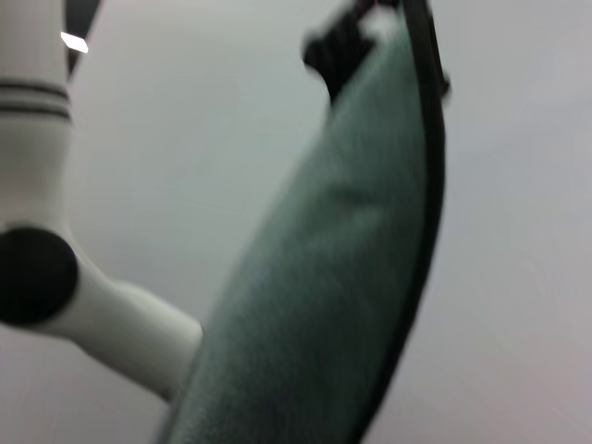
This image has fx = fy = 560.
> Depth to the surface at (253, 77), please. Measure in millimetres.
686
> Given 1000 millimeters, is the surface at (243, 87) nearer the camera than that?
Yes.
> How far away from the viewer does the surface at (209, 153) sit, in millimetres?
661
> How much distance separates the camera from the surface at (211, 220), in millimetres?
645
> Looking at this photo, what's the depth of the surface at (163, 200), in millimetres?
644
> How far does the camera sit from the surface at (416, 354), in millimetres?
638
